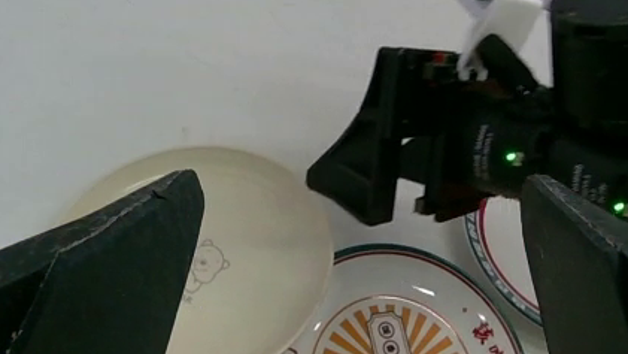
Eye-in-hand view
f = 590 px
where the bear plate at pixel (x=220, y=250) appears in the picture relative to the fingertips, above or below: below
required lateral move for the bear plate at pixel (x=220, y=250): left
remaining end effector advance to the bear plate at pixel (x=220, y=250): 4.8in
